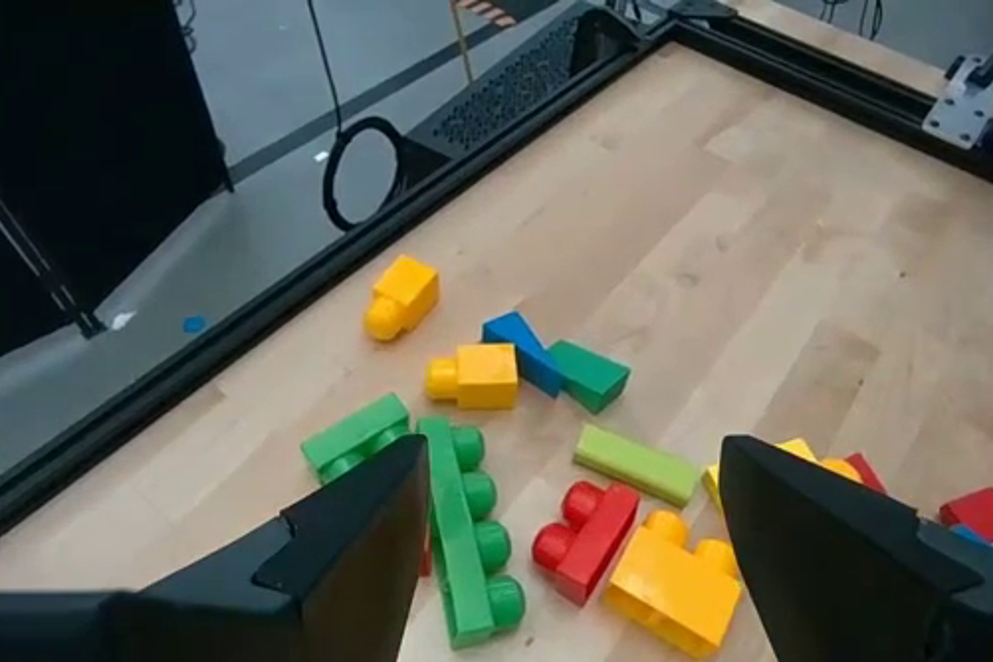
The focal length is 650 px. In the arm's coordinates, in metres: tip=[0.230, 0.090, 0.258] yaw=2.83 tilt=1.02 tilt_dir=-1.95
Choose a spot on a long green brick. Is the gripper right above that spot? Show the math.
Long green brick: pixel (611, 454)
Spot straight below the gripper: below the image
Error right in the image ≈ 0.074 m
Error up in the image ≈ 0.150 m
Image right, in the arm's axes = (cos(yaw), sin(yaw)) = (cos(2.83), sin(2.83)) = (-0.952, 0.307)
Image up, in the arm's axes = (-sin(yaw), cos(yaw)) = (-0.307, -0.952)
Move = error right · image right + error up · image up = 0.074 · (-0.952, 0.307) + 0.150 · (-0.307, -0.952) = (-0.116, -0.120) m
New position = tip + move = (0.230, 0.090) + (-0.116, -0.120) = (0.114, -0.030) m
Distance to move = √((-0.116)² + (-0.120)²) = 0.167 m
Lined up (within 0.02 m)? 0.167 ≥ 0.02, so no
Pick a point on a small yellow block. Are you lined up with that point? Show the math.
Small yellow block: pixel (474, 379)
Spot straight below the gripper: below the image
Error right in the image ≈ -0.013 m
Error up in the image ≈ 0.190 m
Image right, in the arm's axes = (cos(yaw), sin(yaw)) = (cos(2.83), sin(2.83)) = (-0.952, 0.307)
Image up, in the arm's axes = (-sin(yaw), cos(yaw)) = (-0.307, -0.952)
Move = error right · image right + error up · image up = -0.013 · (-0.952, 0.307) + 0.190 · (-0.307, -0.952) = (-0.046, -0.185) m
New position = tip + move = (0.230, 0.090) + (-0.046, -0.185) = (0.184, -0.095) m
Distance to move = √((-0.046)² + (-0.185)²) = 0.191 m
Lined up (within 0.02 m)? 0.191 ≥ 0.02, so no
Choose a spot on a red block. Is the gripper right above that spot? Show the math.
Red block: pixel (575, 546)
Spot straight below the gripper: below the image
Error right in the image ≈ 0.045 m
Error up in the image ≈ 0.085 m
Image right, in the arm's axes = (cos(yaw), sin(yaw)) = (cos(2.83), sin(2.83)) = (-0.952, 0.307)
Image up, in the arm's axes = (-sin(yaw), cos(yaw)) = (-0.307, -0.952)
Move = error right · image right + error up · image up = 0.045 · (-0.952, 0.307) + 0.085 · (-0.307, -0.952) = (-0.069, -0.067) m
New position = tip + move = (0.230, 0.090) + (-0.069, -0.067) = (0.161, 0.023) m
Distance to move = √((-0.069)² + (-0.067)²) = 0.096 m
Lined up (within 0.02 m)? 0.096 ≥ 0.02, so no
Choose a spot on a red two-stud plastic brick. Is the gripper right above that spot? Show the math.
Red two-stud plastic brick: pixel (984, 512)
Spot straight below the gripper: below the image
Error right in the image ≈ 0.300 m
Error up in the image ≈ 0.116 m
Image right, in the arm's axes = (cos(yaw), sin(yaw)) = (cos(2.83), sin(2.83)) = (-0.952, 0.307)
Image up, in the arm's axes = (-sin(yaw), cos(yaw)) = (-0.307, -0.952)
Move = error right · image right + error up · image up = 0.300 · (-0.952, 0.307) + 0.116 · (-0.307, -0.952) = (-0.321, -0.018) m
New position = tip + move = (0.230, 0.090) + (-0.321, -0.018) = (-0.091, 0.072) m
Distance to move = √((-0.321)² + (-0.018)²) = 0.322 m
Lined up (within 0.02 m)? 0.322 ≥ 0.02, so no
